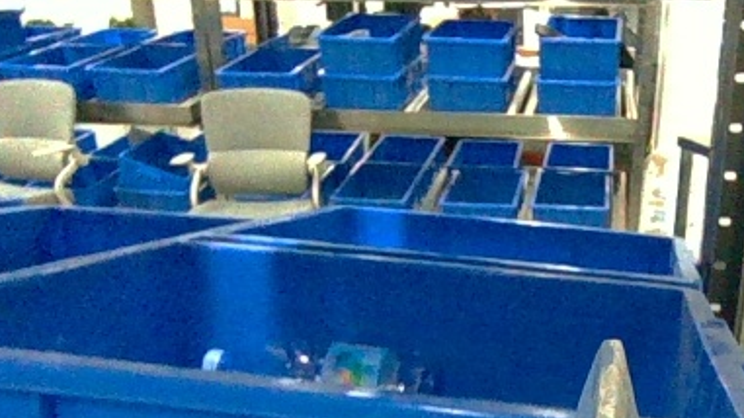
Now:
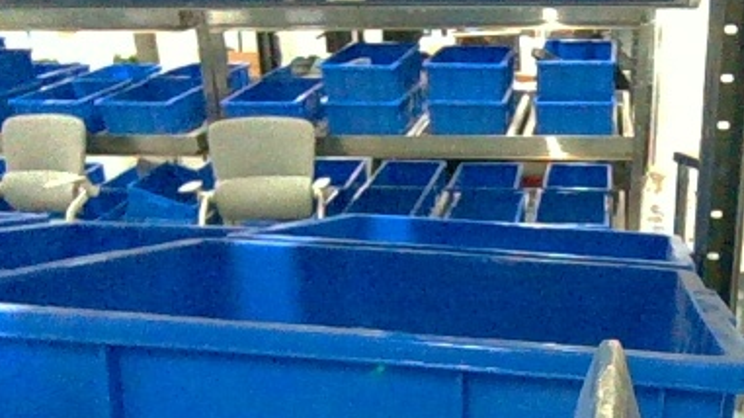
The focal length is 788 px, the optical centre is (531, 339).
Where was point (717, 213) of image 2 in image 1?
[726, 221]
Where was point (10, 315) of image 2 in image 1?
out of view
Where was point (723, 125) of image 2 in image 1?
[736, 128]
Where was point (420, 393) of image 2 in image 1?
out of view
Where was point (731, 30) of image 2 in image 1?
out of view
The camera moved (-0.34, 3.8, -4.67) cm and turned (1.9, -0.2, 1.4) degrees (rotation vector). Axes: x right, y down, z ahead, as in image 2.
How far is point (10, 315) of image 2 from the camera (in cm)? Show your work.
Match in image 1: out of view, so can't triangulate
Depth ≈ 40.1 cm
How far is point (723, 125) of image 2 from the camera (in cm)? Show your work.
Match in image 1: (736, 128)
Lens distortion: small
Corrected for the turn = (736, 128) rotated by (-1.9, 0.2, -1.4) degrees = (732, 151)
Shift in y = 151 - 125 = 26 px
Pixels from centre = 151 - 339 = -188 px
Depth = (focal length × move down - pixels from centre × move ahead) / shift = (788 × 3.8 - (-188) × (-4.67)) / 26 = (2994.4 - 877.96) / 26 = 2116.44 / 26 = 81.4 cm
